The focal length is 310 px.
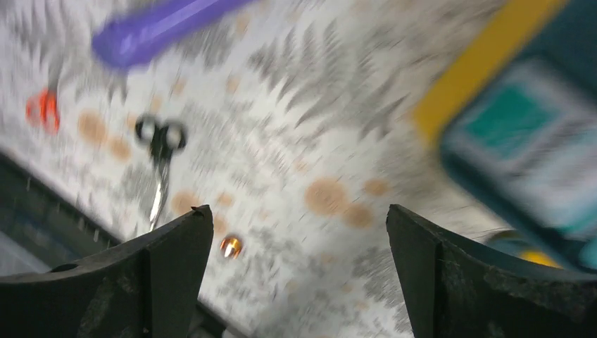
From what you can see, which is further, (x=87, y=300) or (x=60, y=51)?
(x=60, y=51)

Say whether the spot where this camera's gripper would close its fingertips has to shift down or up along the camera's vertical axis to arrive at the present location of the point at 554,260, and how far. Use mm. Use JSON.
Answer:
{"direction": "down", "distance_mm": 34}

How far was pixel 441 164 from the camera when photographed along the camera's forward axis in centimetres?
17.2

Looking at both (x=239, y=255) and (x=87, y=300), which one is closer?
(x=87, y=300)

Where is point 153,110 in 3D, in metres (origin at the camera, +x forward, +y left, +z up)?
(0.340, 0.166, 0.070)

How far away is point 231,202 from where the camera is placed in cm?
35.9

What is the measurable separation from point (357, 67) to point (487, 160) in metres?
0.150

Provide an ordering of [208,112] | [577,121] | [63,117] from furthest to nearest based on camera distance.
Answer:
[63,117]
[208,112]
[577,121]

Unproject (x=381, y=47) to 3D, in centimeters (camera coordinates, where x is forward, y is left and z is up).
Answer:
(27.4, -7.2, 11.3)

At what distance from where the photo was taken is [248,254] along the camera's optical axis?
380mm

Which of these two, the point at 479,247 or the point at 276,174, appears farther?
the point at 276,174

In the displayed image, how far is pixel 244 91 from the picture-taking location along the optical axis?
312mm

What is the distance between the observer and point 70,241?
0.432 metres

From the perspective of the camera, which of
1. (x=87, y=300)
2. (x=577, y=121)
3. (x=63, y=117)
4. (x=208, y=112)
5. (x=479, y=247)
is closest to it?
(x=87, y=300)

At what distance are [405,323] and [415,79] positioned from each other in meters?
0.285

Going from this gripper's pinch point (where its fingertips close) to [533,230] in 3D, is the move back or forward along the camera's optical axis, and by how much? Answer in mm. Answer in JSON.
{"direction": "forward", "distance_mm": 30}

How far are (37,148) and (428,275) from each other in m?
0.485

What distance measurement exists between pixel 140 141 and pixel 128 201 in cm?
8.9

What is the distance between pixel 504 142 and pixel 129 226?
16.69 inches

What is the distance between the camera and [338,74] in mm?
289

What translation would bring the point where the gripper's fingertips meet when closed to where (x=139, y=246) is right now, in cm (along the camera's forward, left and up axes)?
(-5.8, 4.8, -0.4)

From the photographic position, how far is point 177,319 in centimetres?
10.6

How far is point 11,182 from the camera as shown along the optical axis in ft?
1.370

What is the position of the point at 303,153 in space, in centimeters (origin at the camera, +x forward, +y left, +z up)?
(32.2, -0.2, 2.0)

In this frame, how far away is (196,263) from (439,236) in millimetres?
93

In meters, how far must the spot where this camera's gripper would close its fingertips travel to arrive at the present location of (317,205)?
0.191

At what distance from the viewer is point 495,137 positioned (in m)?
0.172
